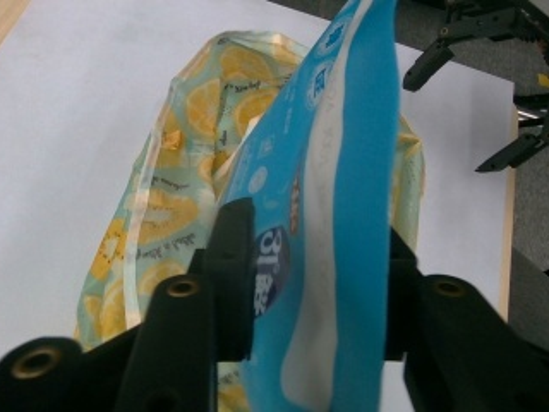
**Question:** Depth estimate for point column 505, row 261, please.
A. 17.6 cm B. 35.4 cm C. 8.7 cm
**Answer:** B

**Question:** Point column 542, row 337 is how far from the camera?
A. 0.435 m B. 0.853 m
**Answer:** A

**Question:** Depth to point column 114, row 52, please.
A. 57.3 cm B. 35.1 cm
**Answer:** B

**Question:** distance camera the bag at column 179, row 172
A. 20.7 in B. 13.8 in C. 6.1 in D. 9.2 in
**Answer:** D

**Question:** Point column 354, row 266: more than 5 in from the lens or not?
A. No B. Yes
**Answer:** A

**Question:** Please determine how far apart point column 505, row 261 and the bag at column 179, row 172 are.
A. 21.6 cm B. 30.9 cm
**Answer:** B

